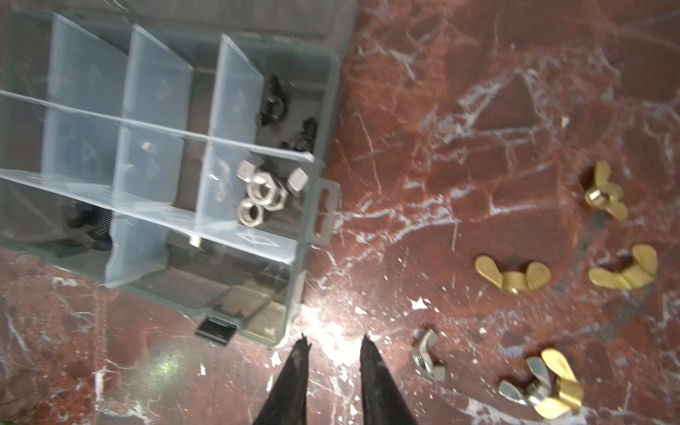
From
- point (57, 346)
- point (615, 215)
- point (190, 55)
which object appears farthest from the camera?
point (57, 346)

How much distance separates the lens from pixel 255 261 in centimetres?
22.7

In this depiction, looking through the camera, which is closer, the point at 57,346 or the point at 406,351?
the point at 406,351

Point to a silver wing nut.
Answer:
(426,357)

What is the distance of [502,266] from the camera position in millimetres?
187

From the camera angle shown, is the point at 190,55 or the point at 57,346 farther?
the point at 57,346

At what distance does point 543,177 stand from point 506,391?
155mm

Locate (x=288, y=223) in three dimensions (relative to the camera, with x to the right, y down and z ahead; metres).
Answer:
(-0.038, 0.008, 0.216)

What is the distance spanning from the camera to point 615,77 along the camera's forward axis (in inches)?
6.51

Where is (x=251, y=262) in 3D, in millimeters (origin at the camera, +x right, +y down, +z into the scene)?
(-75, 43, 228)

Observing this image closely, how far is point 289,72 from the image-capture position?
0.624 feet

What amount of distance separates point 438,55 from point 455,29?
0.067 feet

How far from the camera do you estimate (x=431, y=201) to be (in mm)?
194

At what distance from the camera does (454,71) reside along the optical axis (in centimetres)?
18.5

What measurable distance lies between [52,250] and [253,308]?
0.195 m

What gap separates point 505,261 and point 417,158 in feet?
0.334

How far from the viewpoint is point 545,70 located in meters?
0.173

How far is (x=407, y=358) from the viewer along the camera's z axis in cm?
20.5
